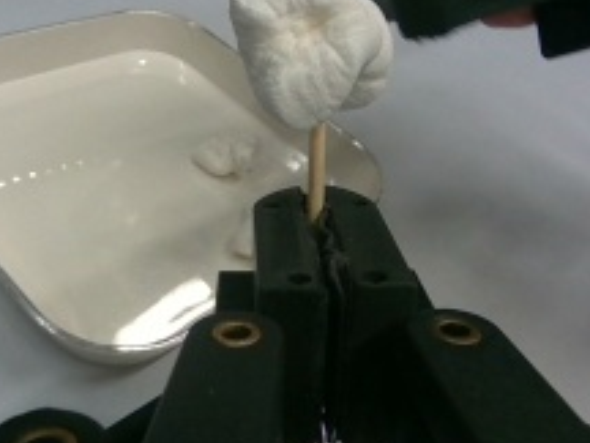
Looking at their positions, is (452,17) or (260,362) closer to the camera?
(260,362)

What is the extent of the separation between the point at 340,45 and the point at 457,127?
0.807 ft

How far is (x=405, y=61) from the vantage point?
0.36 metres

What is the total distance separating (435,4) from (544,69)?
1.073ft

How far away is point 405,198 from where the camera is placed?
26.8cm

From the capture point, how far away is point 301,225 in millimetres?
98

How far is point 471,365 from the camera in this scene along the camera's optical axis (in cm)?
6.7

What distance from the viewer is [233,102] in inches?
10.81

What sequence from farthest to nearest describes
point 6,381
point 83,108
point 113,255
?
point 83,108 → point 113,255 → point 6,381

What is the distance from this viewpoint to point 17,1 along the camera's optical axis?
0.936 feet

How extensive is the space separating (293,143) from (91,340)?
13.0cm

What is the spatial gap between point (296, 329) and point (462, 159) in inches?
9.65

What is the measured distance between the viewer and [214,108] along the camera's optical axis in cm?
26.9

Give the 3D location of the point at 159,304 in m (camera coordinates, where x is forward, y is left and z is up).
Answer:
(0.187, 0.043, -0.027)

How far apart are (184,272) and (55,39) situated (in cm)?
12.6

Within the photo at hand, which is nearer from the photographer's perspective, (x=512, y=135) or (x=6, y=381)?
(x=6, y=381)

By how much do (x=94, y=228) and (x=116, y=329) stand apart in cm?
4.1

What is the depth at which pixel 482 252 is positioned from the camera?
25.7cm

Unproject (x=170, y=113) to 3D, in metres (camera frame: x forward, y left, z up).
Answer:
(0.256, 0.055, 0.047)

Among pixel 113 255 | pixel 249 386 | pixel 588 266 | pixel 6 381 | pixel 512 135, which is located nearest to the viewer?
pixel 249 386

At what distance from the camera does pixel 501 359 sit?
0.07 m

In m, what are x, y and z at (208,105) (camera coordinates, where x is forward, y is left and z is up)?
(0.269, 0.040, 0.053)

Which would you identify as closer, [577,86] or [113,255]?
[113,255]
